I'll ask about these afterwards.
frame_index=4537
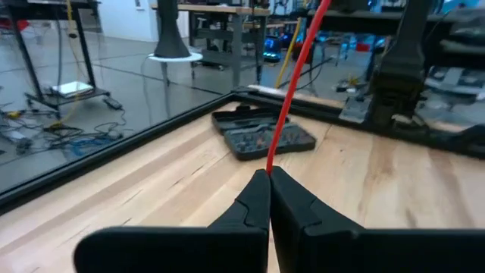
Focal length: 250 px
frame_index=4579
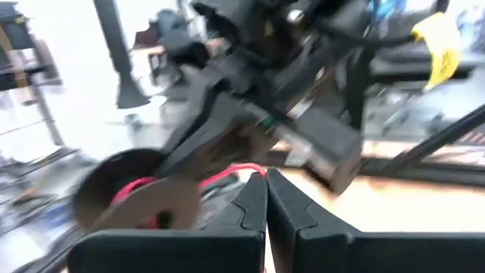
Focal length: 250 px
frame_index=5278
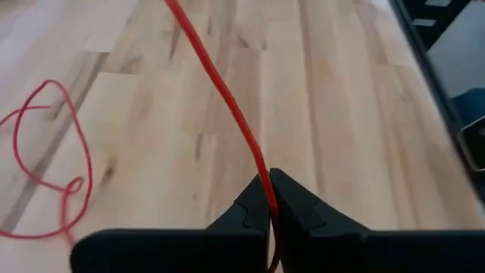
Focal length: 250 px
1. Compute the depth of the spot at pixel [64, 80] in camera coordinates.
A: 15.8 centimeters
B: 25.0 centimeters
B
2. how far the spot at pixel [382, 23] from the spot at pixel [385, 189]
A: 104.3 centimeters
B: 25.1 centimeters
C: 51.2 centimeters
B
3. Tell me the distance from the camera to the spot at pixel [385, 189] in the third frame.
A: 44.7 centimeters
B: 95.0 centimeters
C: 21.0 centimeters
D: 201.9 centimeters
C
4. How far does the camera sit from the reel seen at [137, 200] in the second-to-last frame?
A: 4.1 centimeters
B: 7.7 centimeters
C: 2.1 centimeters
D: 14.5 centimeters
D
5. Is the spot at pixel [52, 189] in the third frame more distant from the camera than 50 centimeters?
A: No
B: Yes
A
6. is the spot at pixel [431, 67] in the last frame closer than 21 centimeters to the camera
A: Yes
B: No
B
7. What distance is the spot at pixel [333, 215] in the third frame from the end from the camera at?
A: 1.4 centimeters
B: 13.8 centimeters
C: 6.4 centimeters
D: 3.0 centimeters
C
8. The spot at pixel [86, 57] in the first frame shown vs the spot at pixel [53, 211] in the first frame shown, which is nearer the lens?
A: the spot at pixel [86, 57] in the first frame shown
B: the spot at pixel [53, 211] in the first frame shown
B
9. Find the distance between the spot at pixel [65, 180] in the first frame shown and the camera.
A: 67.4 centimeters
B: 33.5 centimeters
B
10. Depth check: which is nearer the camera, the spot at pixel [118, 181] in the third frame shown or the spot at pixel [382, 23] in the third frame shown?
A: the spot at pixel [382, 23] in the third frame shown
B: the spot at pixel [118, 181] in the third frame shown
B
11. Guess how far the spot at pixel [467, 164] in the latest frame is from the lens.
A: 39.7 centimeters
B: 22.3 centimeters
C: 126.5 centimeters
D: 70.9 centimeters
B
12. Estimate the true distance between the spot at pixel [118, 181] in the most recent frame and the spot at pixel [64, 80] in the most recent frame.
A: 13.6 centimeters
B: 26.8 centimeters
A
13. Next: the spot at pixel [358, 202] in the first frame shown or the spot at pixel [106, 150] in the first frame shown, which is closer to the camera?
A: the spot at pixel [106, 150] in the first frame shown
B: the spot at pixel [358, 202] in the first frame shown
B
